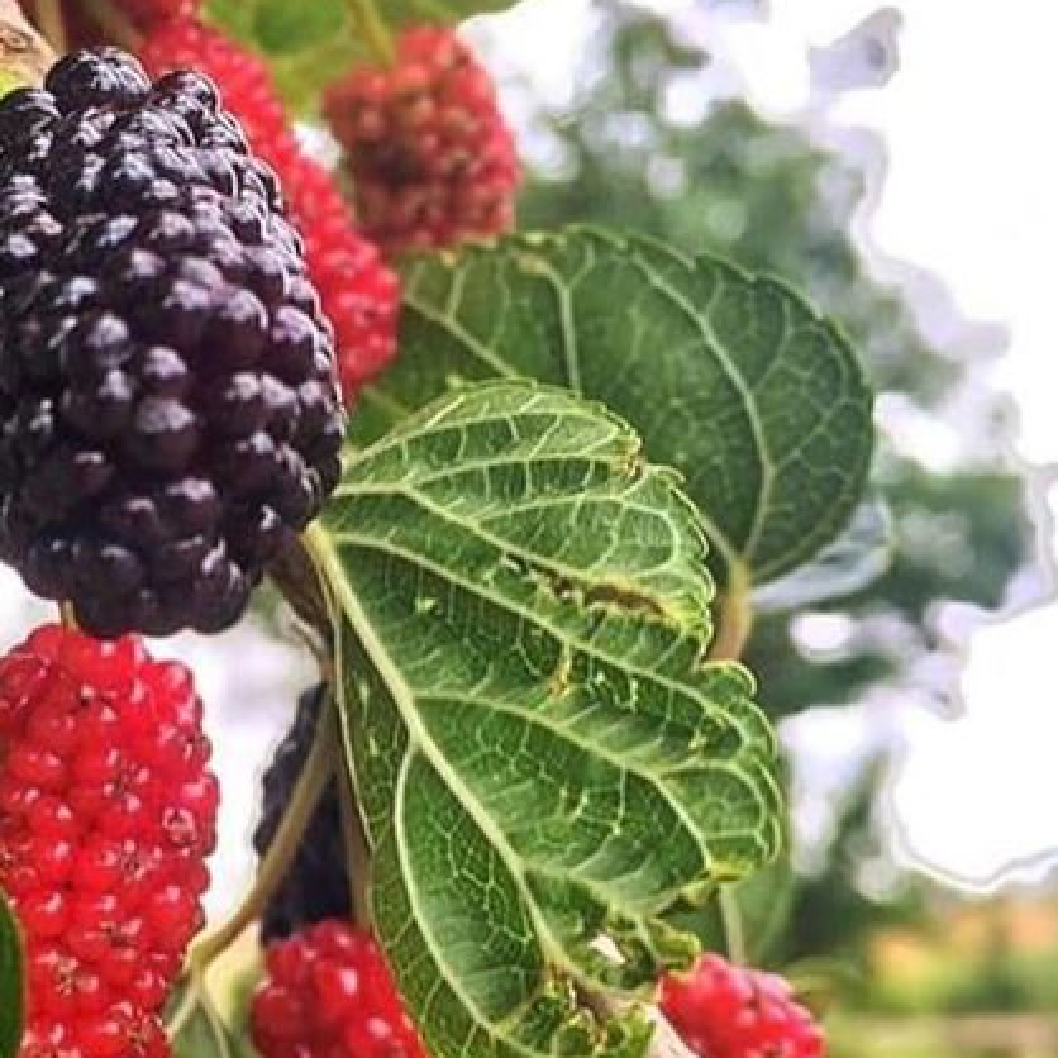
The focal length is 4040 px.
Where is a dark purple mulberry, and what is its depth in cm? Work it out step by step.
Position in the image: (130, 348)
Edge pixels: (74, 59), (180, 626)
Apparent size = √((180 - 74)² + (626 - 59)²) = 577 px
Actual size ≈ 2.5 cm
Depth = focal length × actual size / apparent size = 4040 × 2.5 / 577 = 17.5 cm
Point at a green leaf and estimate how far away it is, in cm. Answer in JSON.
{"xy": [537, 740], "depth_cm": 19.4}
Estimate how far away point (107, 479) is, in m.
0.171
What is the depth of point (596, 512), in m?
0.194
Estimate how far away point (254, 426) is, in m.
0.174
